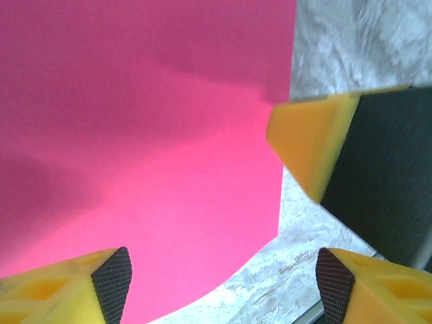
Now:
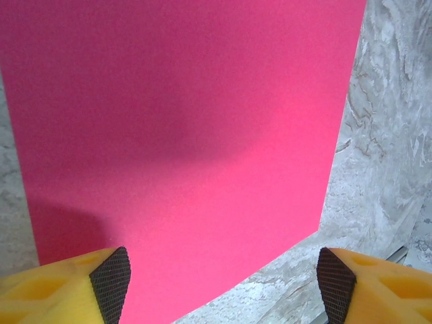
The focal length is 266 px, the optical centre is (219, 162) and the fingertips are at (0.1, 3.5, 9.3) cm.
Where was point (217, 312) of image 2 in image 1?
[170, 322]
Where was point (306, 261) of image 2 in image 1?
[269, 267]
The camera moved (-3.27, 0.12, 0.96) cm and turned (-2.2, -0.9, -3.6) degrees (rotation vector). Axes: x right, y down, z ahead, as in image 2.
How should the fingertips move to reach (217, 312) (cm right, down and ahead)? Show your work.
Same point in image 1: (170, 322)
Lens distortion: small
With the camera's turn undone = (170, 322) rotated by (2.2, 0.9, 3.6) degrees = (166, 305)
Disparity in x = 166 − 217 = -51 px
Pixels from centre = 166 − 219 = -53 px
Depth = (focal length × move right − pixels from centre × move ahead) / disparity = (266 × (-3.27) − (-53) × 0.96) / (-51) = (-869.82 − (-50.88)) / (-51) = -818.94 / (-51) = 16.1 cm
Right of the camera = (x − centre x) × depth / focal length = (217 − 219) × 16.1 / 266 = -0.1 cm
Down from the camera = (y − centre y) × depth / focal length = (312 − 162) × 16.1 / 266 = 9.1 cm
Offset = (right, down, depth) − fingertips = (-0.1, 9.1, 16.1) − (0.1, 3.5, 9.3) = (-0.2, 5.6, 6.8) cm
Would the fingertips close on that exact spot? no
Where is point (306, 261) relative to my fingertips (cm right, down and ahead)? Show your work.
Same point in image 1: (269, 267)
Lens distortion: small
With the camera's turn undone = (269, 267) rotated by (2.2, 0.9, 3.6) degrees = (266, 259)
Disparity in x = 266 − 306 = -40 px
Pixels from centre = 266 − 219 = 47 px
Depth = (focal length × move right − pixels from centre × move ahead) / disparity = (266 × (-3.27) − 47 × 0.96) / (-40) = (-869.82 − 45.12) / (-40) = -914.94 / (-40) = 22.9 cm
Right of the camera = (x − centre x) × depth / focal length = (306 − 219) × 22.9 / 266 = 7.5 cm
Down from the camera = (y − centre y) × depth / focal length = (261 − 162) × 22.9 / 266 = 8.5 cm
Offset = (right, down, depth) − fingertips = (7.5, 8.5, 22.9) − (0.1, 3.5, 9.3) = (7.4, 5.0, 13.6) cm
Would the fingertips close on that exact spot? no
